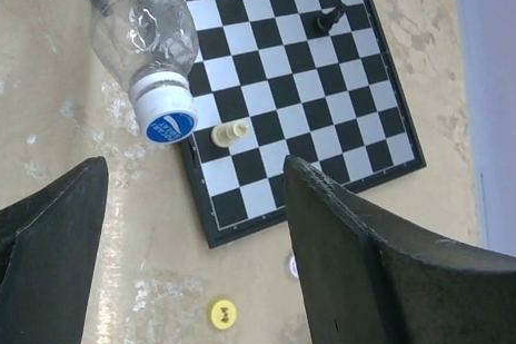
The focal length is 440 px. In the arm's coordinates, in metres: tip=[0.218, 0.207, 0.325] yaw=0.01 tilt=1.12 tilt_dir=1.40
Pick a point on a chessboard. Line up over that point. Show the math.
Chessboard: pixel (317, 96)
Going straight down, the gripper lands at: (90, 194)
Gap right in the picture ≈ 0.258 m
Gap up in the picture ≈ 0.117 m
Picture right, in the arm's axes = (cos(yaw), sin(yaw)) = (cos(0.01), sin(0.01)) = (1.000, 0.010)
Picture up, in the arm's axes = (-sin(yaw), cos(yaw)) = (-0.010, 1.000)
Move = gap right × picture right + gap up × picture up = 0.258 × (1.000, 0.010) + 0.117 × (-0.010, 1.000) = (0.257, 0.120) m
New position = tip + move = (0.218, 0.207) + (0.257, 0.120) = (0.475, 0.327) m
Length of the move = √(0.257² + 0.120²) = 0.284 m
Lined up before moving (within 0.02 m)? 0.284 ≥ 0.02, so no
